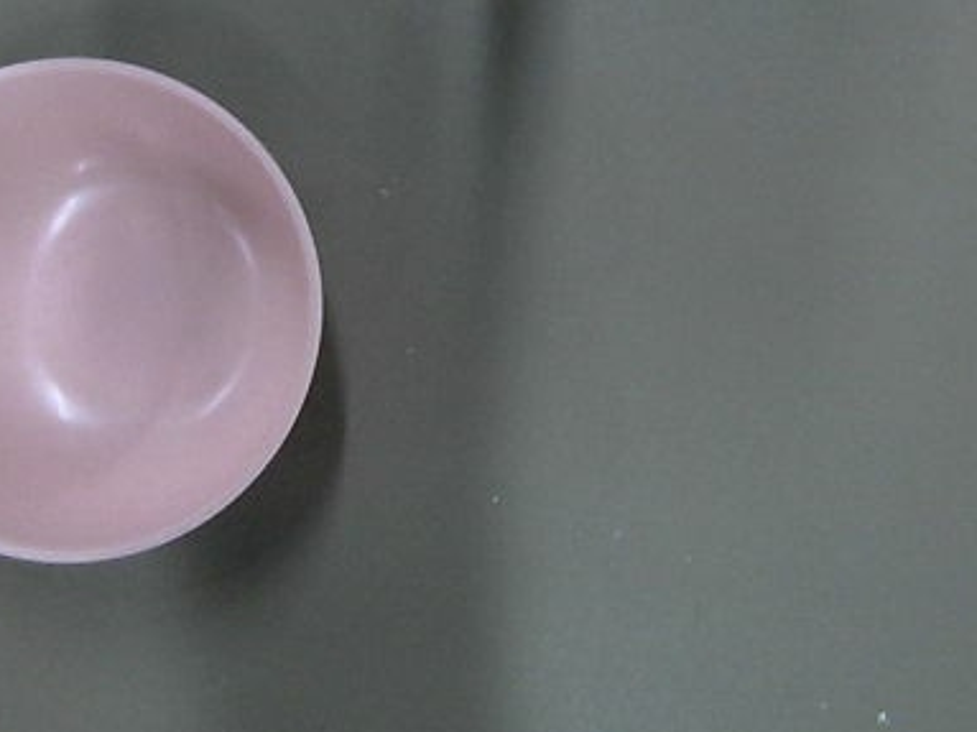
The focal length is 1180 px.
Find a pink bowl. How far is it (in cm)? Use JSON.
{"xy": [70, 284], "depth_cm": 36.9}
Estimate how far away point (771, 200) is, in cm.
37.1
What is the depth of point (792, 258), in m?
0.370
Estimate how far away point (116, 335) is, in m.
0.370
